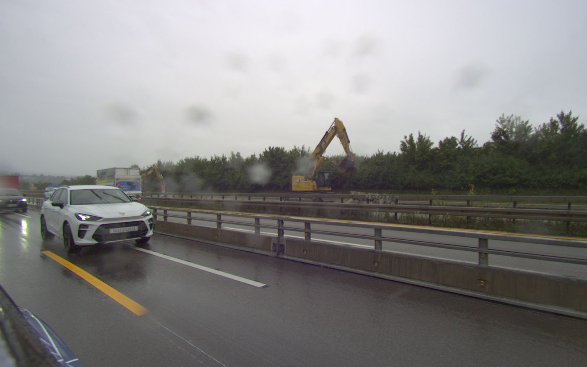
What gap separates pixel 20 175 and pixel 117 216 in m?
68.4

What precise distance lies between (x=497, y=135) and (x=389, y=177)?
1215 centimetres

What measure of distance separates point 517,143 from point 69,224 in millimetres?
37746

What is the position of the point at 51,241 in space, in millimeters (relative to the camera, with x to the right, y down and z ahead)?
(-6514, 1570, 8366)

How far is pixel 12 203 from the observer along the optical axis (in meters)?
20.5

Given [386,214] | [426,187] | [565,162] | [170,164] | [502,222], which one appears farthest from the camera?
[170,164]

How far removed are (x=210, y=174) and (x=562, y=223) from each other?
5836 cm

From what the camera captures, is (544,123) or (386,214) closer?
(386,214)

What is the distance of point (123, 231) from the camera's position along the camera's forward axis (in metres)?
7.91

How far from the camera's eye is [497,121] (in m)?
32.6

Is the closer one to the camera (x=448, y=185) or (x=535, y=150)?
(x=535, y=150)

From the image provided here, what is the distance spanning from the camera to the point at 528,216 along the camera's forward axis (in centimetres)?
950

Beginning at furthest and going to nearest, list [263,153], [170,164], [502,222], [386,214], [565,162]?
[170,164] → [263,153] → [565,162] → [386,214] → [502,222]

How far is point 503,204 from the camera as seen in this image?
33.8ft

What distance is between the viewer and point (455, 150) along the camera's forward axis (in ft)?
114

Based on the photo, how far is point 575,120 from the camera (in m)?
28.5

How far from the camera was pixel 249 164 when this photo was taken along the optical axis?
55171 mm

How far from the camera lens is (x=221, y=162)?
61342 mm

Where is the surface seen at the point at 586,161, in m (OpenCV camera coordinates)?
(26.75, -1.82, 27.45)

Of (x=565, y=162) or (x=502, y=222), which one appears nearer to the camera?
(x=502, y=222)

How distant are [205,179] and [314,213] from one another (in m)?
49.6

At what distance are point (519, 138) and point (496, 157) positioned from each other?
102 inches

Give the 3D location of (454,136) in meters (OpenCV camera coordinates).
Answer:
(19.36, -5.18, 35.73)
